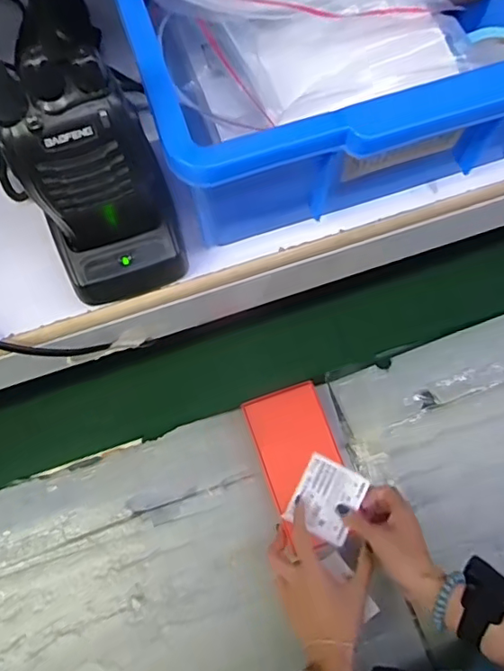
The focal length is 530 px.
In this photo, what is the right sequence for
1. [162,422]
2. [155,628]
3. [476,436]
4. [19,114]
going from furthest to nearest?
[162,422], [476,436], [155,628], [19,114]

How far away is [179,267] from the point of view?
0.296m

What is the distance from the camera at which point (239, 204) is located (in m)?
0.303

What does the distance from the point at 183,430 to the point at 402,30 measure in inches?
20.33

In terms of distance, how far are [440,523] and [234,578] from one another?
26.4 cm

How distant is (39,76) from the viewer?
198 millimetres

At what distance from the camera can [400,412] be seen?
0.703 metres

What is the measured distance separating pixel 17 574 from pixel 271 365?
19.44 inches

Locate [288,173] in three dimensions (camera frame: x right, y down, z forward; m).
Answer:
(0.020, -0.090, 0.297)

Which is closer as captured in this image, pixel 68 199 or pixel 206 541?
pixel 68 199

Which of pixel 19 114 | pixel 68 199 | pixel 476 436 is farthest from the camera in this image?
pixel 476 436

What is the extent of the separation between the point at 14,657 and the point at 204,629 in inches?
8.55

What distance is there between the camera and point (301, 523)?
1.942ft

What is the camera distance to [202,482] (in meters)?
0.672

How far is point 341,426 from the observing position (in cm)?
69.9

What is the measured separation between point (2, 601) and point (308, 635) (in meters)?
0.358

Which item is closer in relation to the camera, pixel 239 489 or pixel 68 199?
pixel 68 199

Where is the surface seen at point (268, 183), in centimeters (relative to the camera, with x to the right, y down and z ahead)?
(0.9, -8.5, 30.0)

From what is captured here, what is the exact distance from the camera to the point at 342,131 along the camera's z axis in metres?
0.230

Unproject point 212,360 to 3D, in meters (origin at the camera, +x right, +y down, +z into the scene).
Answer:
(-0.068, 0.043, 0.933)

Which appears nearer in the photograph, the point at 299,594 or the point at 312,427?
the point at 299,594

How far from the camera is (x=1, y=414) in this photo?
78.4cm

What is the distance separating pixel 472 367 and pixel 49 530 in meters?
0.586
